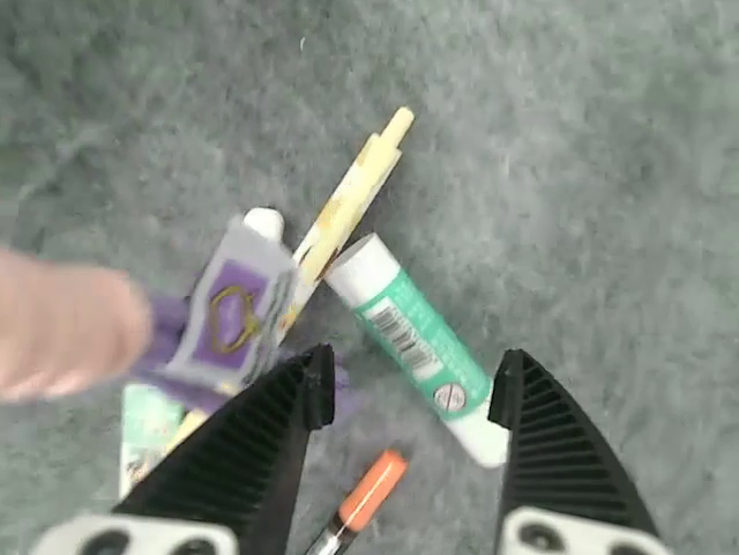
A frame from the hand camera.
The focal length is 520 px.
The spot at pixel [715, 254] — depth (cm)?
18.0 cm.

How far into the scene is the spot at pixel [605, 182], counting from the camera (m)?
0.171 m.

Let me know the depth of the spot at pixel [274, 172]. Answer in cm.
15.7 cm.

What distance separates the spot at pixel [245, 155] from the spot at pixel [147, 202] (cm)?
3.2 cm.

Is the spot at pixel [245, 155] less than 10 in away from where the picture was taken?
Yes.

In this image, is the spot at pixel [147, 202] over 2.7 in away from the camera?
Yes.

